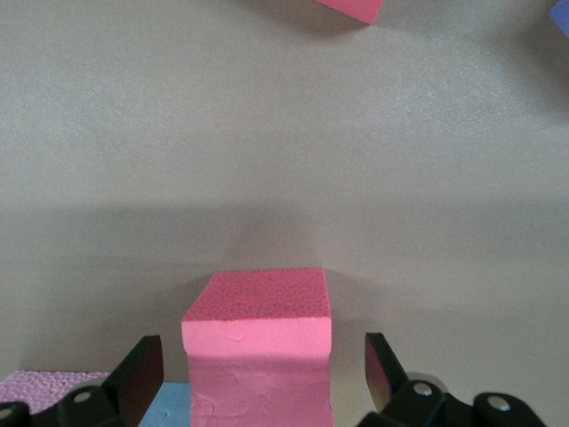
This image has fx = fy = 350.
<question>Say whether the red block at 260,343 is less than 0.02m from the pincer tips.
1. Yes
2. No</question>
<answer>2</answer>
